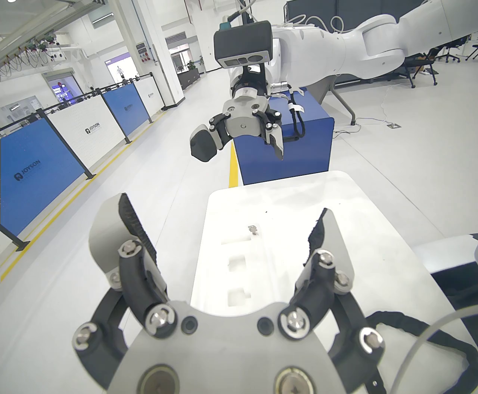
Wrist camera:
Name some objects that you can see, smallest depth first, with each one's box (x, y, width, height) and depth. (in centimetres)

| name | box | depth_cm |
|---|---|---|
| small metal part | [274, 368, 40, 26] | 5.0 |
| small metal part | [279, 307, 31, 32] | 6.0 |
| small metal part | [359, 327, 25, 27] | 6.3 |
| small metal part | [145, 304, 31, 31] | 6.3 |
| small metal part | [257, 317, 17, 19] | 6.3 |
| small metal part | [72, 322, 25, 29] | 6.3 |
| small metal part | [181, 316, 17, 19] | 6.5 |
| blue box | [234, 91, 101, 94] | 83.9 |
| white barrier panel | [48, 96, 77, 72] | 304.1 |
| blue barrier panel | [103, 84, 46, 51] | 403.4 |
| white barrier panel | [134, 76, 30, 41] | 493.9 |

